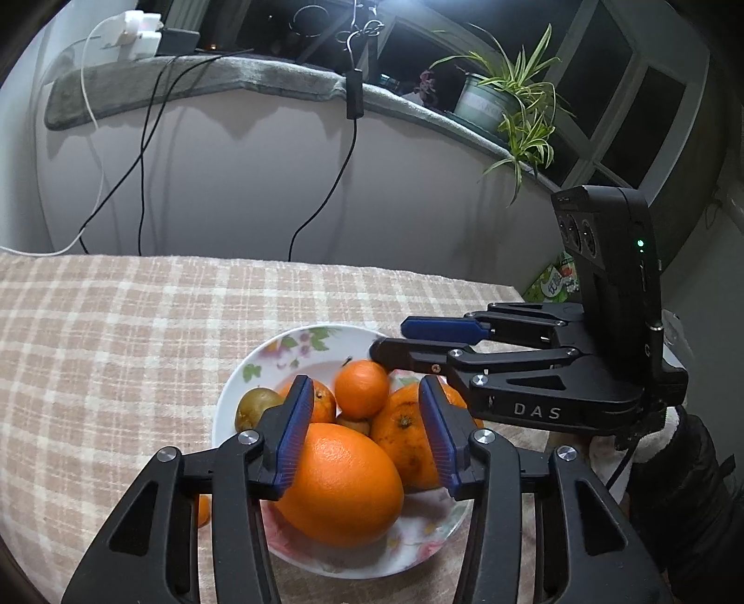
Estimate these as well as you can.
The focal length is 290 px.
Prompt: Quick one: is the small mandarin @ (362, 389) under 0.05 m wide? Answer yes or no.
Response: Yes

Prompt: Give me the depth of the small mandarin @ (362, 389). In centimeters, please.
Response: Roughly 16 cm from the viewpoint.

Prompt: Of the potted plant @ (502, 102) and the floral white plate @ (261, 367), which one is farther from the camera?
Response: That's the potted plant.

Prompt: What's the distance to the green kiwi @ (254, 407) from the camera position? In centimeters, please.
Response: Roughly 14 cm from the viewpoint.

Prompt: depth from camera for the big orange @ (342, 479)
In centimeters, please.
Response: Estimated at 11 cm.

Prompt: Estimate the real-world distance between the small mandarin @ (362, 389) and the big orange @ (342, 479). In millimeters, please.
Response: About 58 mm, straight-line.

